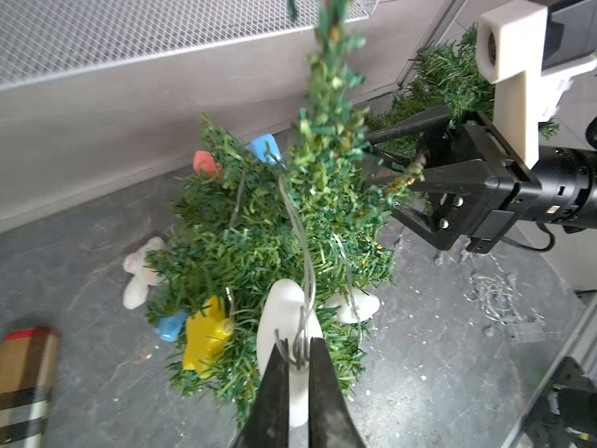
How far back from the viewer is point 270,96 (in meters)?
0.532

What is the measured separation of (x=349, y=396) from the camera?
40.8 cm

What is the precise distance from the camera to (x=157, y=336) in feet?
1.306

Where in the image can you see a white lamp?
(284, 310)

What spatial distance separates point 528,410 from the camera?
0.484 metres

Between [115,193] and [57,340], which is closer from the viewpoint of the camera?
[57,340]

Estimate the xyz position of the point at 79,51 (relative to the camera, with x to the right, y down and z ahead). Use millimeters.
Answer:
(-194, -142, 217)

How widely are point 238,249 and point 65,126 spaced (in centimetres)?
39.4

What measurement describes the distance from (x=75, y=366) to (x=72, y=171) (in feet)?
0.942

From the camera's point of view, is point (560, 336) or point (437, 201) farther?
point (560, 336)

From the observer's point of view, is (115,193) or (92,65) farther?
(115,193)

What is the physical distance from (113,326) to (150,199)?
0.681ft

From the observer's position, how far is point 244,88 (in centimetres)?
47.7

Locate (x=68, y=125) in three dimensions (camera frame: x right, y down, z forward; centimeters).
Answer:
(-33.6, -13.5, 36.3)

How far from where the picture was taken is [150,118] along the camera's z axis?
16.60 inches

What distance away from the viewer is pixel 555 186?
6.74 inches

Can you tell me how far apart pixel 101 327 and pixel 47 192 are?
9.51 inches

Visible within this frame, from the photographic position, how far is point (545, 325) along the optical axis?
1.831ft
